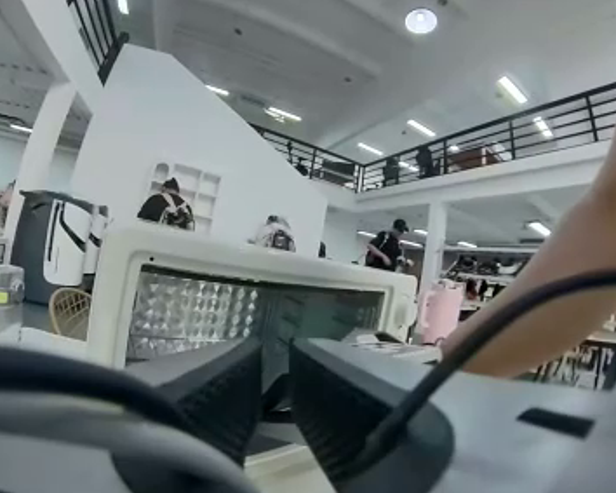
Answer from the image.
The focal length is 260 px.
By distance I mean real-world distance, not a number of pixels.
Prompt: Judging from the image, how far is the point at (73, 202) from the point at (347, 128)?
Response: Approximately 6.32 metres.

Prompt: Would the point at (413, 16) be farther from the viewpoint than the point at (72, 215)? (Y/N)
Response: Y

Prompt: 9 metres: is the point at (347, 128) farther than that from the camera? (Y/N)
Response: N

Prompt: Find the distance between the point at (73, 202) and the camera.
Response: Somewhere near 1.90 metres.

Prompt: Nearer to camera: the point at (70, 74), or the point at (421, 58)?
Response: The point at (70, 74) is closer.

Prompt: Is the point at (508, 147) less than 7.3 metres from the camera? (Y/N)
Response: Y

